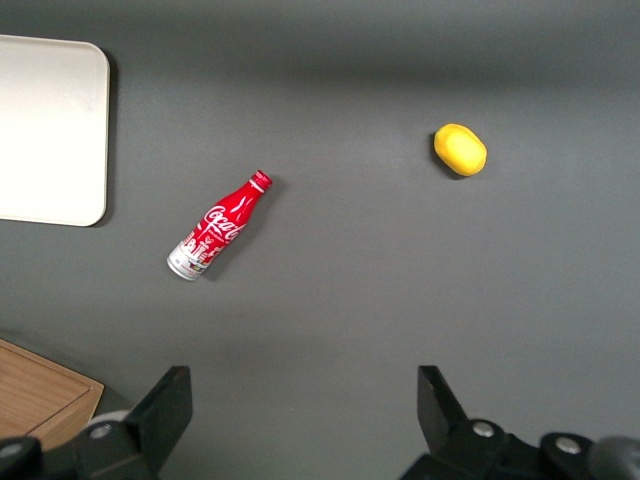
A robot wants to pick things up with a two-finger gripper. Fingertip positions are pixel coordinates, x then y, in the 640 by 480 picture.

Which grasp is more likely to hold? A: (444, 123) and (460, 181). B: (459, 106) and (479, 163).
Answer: A

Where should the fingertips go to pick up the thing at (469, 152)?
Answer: [[438, 169], [475, 131]]

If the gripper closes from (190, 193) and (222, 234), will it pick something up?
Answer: No

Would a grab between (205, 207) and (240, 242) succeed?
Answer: Yes

